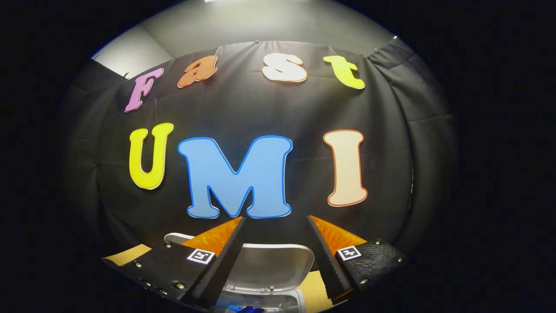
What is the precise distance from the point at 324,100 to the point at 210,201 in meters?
0.553

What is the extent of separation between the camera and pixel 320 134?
436mm

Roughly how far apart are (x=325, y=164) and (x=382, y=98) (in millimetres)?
531

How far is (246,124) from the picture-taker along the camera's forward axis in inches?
16.35

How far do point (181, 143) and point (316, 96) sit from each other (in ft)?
1.675

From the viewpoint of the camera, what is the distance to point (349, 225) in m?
0.420

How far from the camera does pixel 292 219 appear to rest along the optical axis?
0.402 meters

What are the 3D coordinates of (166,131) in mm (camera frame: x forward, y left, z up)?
(392, 407, 121)

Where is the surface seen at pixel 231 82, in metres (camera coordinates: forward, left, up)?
(0.428, 0.162, 0.327)

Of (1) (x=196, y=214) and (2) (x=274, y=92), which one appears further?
(2) (x=274, y=92)

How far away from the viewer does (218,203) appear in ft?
1.240

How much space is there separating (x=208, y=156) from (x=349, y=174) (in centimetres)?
46.5

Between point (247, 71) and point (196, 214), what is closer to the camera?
point (196, 214)

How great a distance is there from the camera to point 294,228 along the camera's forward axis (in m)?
0.400

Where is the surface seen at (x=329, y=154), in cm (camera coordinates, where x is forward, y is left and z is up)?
(43.3, -18.0, 1.9)

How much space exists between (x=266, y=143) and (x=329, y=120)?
0.786ft

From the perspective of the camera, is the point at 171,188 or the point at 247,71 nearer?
the point at 171,188

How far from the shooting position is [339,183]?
427mm

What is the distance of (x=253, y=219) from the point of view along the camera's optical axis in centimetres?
38.6

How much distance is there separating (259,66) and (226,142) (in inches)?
15.04

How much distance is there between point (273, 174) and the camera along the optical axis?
15.91 inches
